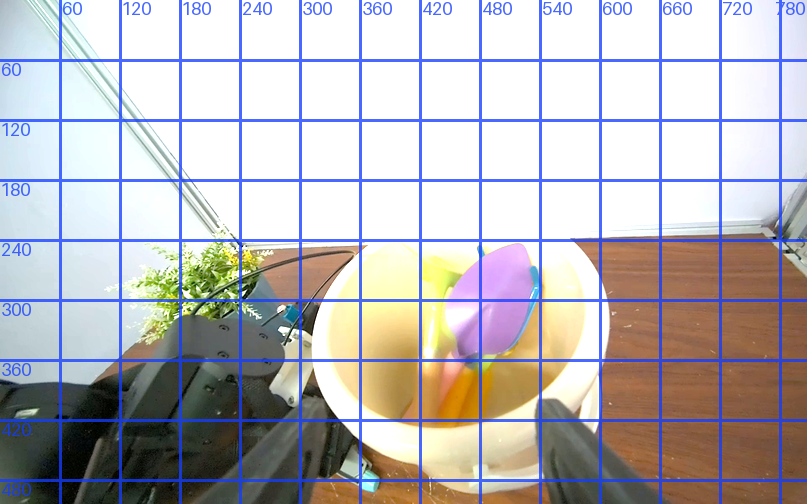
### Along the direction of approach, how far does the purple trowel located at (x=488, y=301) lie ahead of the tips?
0.158 meters

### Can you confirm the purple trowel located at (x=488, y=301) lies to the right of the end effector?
yes

